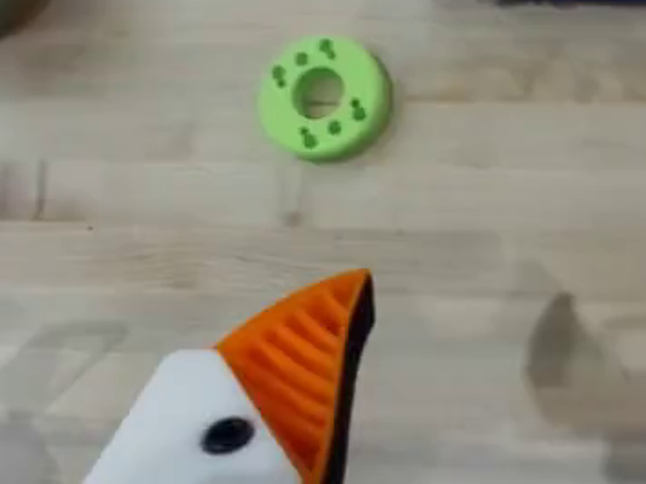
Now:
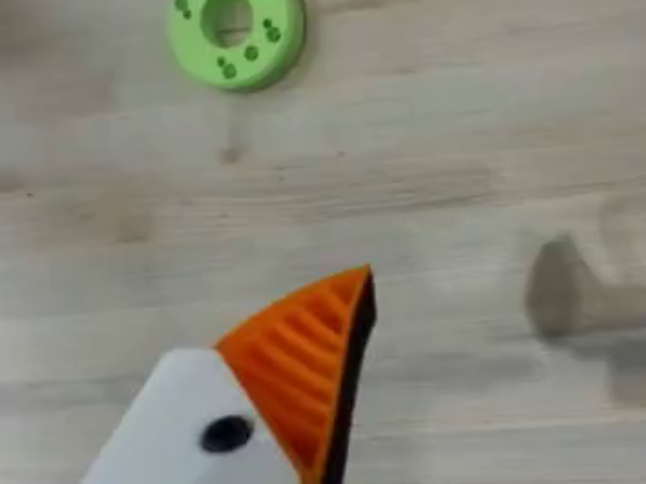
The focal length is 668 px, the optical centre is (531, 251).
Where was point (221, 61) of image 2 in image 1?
[304, 130]
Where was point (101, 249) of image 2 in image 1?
[148, 291]
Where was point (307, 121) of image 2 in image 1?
[375, 197]
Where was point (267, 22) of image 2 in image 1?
[355, 102]
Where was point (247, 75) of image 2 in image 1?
[326, 147]
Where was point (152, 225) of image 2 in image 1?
[204, 275]
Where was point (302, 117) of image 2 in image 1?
[370, 193]
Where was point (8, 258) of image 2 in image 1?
[54, 286]
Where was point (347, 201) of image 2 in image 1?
[401, 280]
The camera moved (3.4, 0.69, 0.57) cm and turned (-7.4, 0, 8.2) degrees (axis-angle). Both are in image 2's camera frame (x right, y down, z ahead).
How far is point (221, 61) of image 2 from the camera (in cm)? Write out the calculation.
In image 1: (304, 130)
Lens distortion: small
With the camera's turn undone = (304, 130) rotated by (7.4, 0, -8.2) degrees = (276, 74)
Disparity in x = 276 − 221 = 55 px
Pixels from centre = 276 − 531 = -255 px
Depth = (focal length × move right − pixels from centre × move ahead) ÷ disparity = (668 × 3.4 − (-255) × 0.57) ÷ 55 = (2271.2 − (-145.35)) ÷ 55 = 2416.55 ÷ 55 = 43.9 cm
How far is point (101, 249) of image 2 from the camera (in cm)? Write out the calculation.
In image 1: (148, 291)
Lens distortion: small
With the camera's turn undone = (148, 291) rotated by (7.4, 0, -8.2) degrees = (153, 259)
Disparity in x = 153 − 101 = 52 px
Pixels from centre = 153 − 531 = -378 px
Depth = (focal length × move right − pixels from centre × move ahead) ÷ disparity = (668 × 3.4 − (-378) × 0.57) ÷ 52 = (2271.2 − (-215.46)) ÷ 52 = 2486.66 ÷ 52 = 47.8 cm
